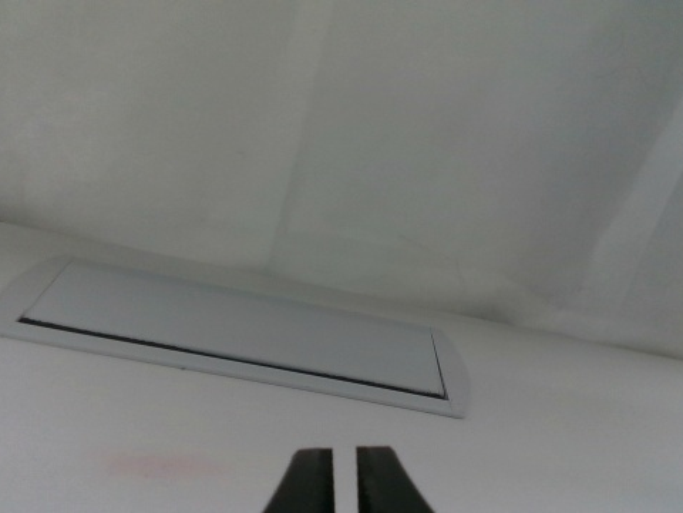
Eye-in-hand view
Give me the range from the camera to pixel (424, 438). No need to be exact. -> 40 centimetres
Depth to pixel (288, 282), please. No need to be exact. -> 57 centimetres
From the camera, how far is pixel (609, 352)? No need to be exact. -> 53 centimetres
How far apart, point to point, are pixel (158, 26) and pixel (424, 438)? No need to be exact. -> 34 centimetres
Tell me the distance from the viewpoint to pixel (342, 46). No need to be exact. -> 48 centimetres
